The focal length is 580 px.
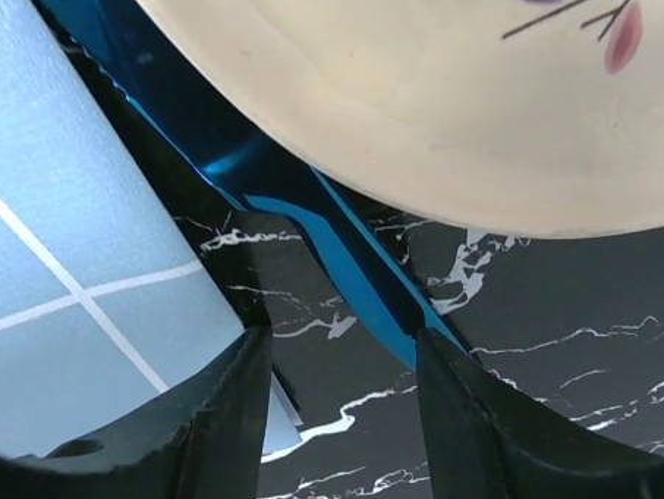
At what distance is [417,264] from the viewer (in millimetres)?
143

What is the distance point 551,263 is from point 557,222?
31mm

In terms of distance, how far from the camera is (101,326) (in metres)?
0.14

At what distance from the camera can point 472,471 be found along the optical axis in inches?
3.27

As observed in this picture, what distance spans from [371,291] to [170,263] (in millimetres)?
50

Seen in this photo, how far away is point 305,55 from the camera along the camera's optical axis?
9.5 cm

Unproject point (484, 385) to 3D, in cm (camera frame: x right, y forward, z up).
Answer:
(2.7, 10.0, -2.4)

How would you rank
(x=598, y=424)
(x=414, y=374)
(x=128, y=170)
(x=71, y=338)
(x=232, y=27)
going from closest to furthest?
(x=232, y=27) < (x=128, y=170) < (x=71, y=338) < (x=414, y=374) < (x=598, y=424)

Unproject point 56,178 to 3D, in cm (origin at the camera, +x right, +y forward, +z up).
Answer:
(-5.2, 11.0, 1.3)

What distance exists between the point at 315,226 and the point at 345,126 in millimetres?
32

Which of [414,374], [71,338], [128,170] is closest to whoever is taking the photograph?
[128,170]

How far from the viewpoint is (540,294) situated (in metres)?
0.16

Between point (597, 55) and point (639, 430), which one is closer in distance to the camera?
point (597, 55)

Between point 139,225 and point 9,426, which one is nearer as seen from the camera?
point 139,225

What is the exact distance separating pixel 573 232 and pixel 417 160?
0.134 ft

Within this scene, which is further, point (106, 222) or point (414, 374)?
point (414, 374)

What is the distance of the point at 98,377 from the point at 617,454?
0.13 meters

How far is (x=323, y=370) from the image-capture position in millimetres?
164

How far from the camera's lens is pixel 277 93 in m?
0.10

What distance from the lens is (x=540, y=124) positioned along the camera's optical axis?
111mm

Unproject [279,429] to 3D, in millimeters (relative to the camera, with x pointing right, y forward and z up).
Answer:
(-16, 179, -56)

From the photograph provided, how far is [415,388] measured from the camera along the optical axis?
178 mm

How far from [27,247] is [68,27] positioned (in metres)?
0.05
